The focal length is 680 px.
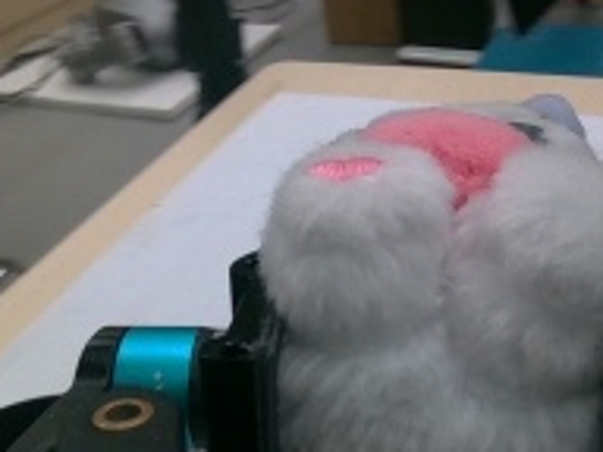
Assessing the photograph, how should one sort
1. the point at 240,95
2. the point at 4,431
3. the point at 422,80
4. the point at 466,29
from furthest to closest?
the point at 466,29
the point at 240,95
the point at 422,80
the point at 4,431

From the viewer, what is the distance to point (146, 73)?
7.810 ft

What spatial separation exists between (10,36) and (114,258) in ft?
8.837

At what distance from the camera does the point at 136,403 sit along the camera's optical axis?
0.238 ft

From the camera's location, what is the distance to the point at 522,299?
0.071 metres

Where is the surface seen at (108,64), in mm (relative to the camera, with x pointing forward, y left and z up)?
(2367, 635, 535)

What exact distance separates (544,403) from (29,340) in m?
0.405

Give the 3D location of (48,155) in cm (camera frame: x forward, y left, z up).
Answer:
(209.0, 73.7, 20.4)

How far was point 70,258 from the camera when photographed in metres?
0.519

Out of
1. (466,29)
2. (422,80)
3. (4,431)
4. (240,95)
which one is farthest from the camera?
(466,29)

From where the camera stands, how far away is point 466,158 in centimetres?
8.2

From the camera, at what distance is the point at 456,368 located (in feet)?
0.235

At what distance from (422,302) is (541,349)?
0.014m

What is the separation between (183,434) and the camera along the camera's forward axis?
6.8 cm

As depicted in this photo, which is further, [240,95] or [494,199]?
[240,95]

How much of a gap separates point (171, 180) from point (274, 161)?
9.6 centimetres

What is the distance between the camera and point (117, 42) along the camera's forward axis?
2277mm

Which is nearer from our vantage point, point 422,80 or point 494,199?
point 494,199

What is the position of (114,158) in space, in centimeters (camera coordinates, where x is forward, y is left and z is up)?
(201.2, 52.6, 18.9)

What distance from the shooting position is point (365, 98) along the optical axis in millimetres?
618

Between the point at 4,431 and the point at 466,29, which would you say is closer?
the point at 4,431

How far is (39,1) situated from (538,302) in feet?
10.521
